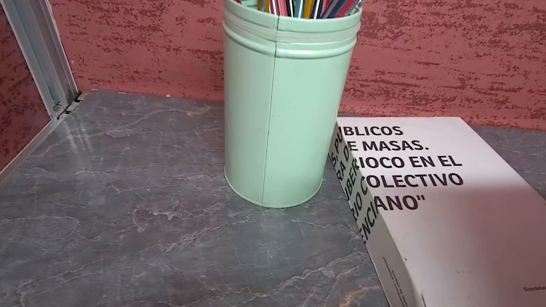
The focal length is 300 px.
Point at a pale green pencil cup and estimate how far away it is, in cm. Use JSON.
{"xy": [287, 58], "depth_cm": 19.3}
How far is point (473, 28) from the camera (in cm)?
38.7
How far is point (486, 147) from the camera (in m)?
0.309
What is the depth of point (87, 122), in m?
0.351
